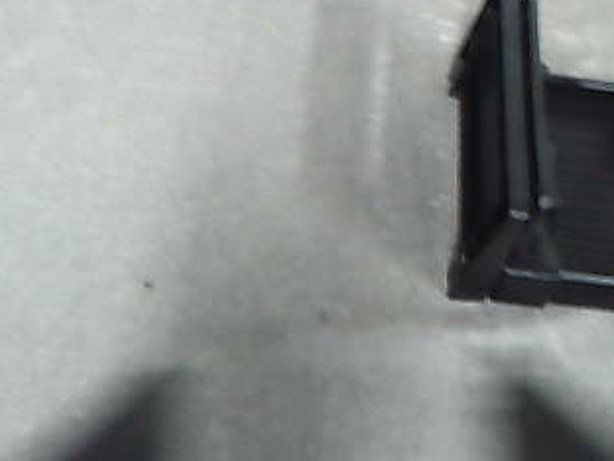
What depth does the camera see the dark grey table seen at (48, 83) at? 40.6 centimeters
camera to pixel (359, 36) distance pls 44.2 centimeters
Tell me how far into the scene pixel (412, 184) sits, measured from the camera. 40.8 centimeters
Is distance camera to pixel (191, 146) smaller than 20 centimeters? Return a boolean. false
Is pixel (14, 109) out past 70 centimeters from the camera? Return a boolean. false
